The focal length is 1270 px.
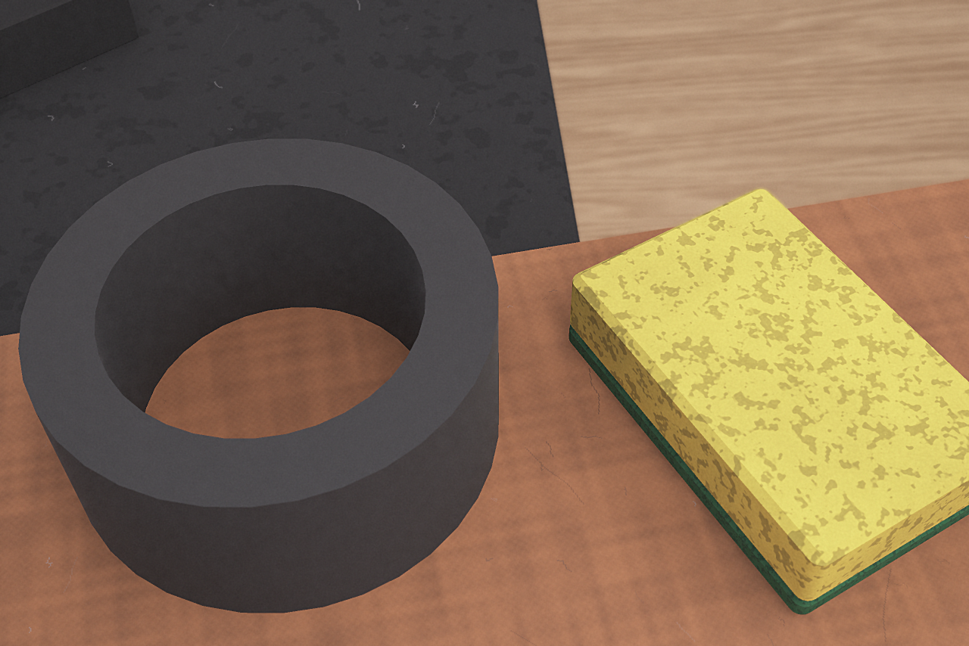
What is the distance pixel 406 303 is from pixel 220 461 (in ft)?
0.259

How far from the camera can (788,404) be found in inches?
11.81

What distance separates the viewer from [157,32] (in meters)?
0.436

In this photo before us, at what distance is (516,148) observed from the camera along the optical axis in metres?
0.398

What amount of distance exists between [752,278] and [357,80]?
6.32 inches

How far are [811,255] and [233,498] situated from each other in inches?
6.37

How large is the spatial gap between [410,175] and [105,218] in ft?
0.247

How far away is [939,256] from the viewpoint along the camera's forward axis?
36.4cm

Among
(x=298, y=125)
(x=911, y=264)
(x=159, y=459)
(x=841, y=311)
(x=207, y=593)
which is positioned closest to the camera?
(x=159, y=459)

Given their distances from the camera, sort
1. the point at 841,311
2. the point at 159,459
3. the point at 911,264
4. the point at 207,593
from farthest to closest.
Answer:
the point at 911,264, the point at 841,311, the point at 207,593, the point at 159,459

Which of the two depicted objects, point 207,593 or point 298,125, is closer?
point 207,593

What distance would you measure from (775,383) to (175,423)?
15.3 centimetres

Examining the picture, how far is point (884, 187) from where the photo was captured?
5.565 feet

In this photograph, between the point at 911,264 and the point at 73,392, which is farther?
the point at 911,264

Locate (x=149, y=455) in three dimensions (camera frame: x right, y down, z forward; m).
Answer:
(-0.070, 0.028, 0.267)

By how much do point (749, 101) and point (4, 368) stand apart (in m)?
1.582

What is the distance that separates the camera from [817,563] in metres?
0.276

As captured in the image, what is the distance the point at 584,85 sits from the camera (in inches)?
72.09

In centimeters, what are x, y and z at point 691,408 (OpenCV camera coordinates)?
(4.9, 2.0, 30.0)

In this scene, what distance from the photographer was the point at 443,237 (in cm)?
30.5

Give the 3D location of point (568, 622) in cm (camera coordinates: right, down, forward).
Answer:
(2.0, 6.9, 29.4)

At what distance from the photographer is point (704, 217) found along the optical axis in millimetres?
338

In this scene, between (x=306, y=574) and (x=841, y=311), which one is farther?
(x=841, y=311)
